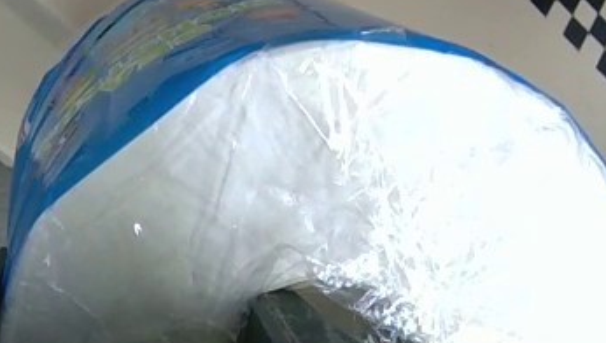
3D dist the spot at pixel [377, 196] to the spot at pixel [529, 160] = 26mm.
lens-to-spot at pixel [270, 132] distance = 116mm.
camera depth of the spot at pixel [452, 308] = 135mm.
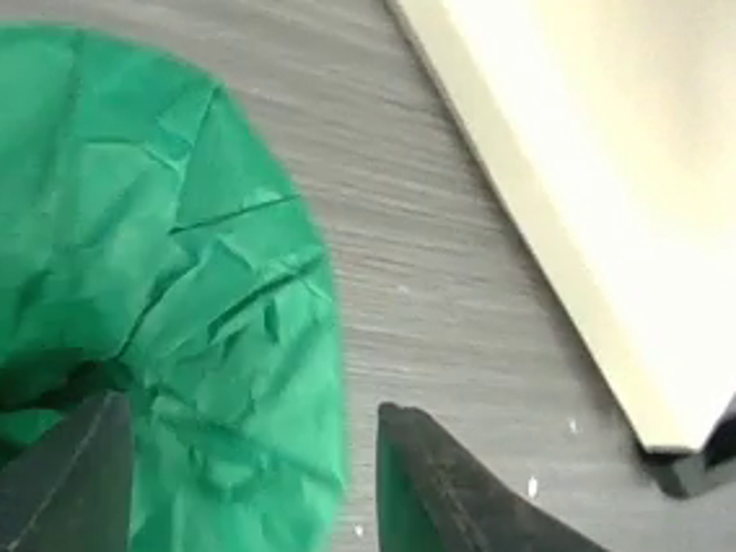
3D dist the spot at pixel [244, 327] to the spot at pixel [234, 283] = 7mm.
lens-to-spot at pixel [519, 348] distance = 405mm.
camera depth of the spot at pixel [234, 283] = 181mm.
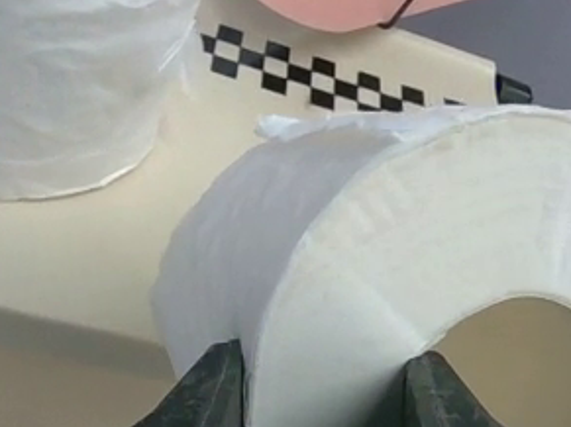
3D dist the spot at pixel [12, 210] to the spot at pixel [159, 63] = 74mm.
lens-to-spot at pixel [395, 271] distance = 134mm.
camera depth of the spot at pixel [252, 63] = 414mm.
